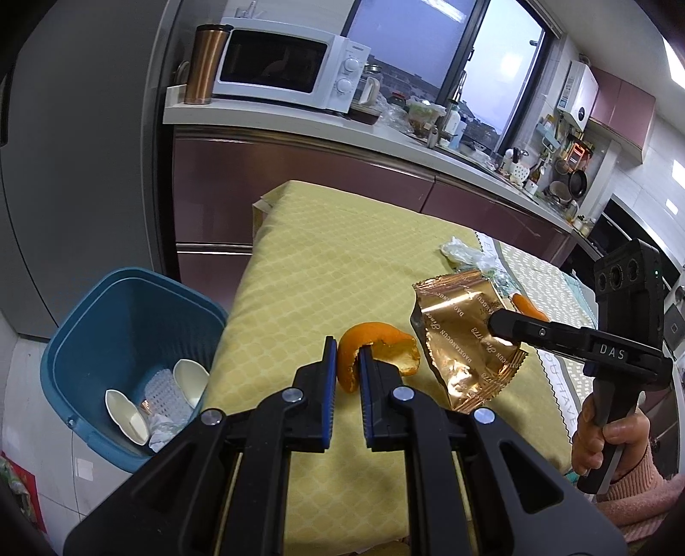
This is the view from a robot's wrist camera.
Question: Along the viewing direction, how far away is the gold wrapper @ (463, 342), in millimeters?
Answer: I'd say 169 millimeters.

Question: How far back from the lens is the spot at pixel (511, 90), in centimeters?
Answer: Estimated at 124.4 centimeters.

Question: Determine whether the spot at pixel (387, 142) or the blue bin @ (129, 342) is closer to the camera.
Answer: The blue bin @ (129, 342) sits closer.

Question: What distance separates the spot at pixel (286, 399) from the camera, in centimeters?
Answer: It's about 7.5 centimeters away.

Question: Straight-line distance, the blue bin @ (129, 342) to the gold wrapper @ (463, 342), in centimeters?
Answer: Close to 40.4 centimeters.

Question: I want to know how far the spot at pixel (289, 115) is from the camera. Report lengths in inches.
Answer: Depth: 19.7 inches.

